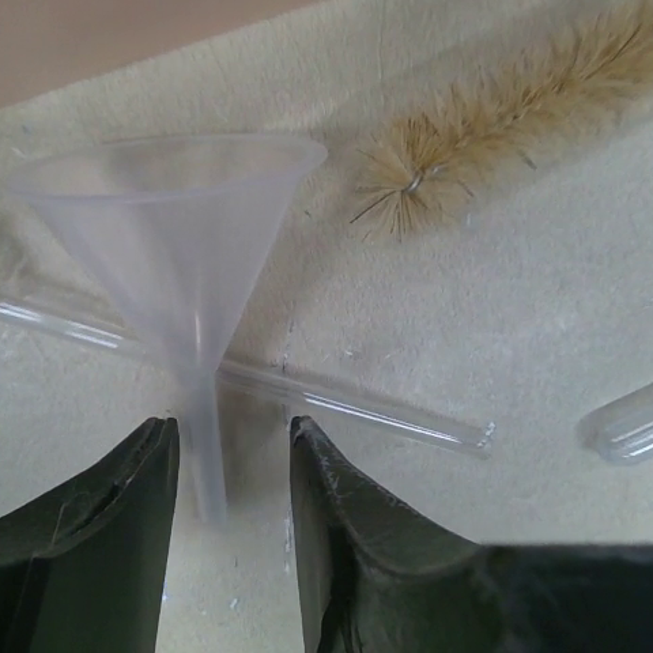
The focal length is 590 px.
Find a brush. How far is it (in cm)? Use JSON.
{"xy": [536, 105], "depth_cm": 14.4}
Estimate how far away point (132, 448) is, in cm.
11.6
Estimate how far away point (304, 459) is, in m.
0.114
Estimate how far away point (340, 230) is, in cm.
15.1
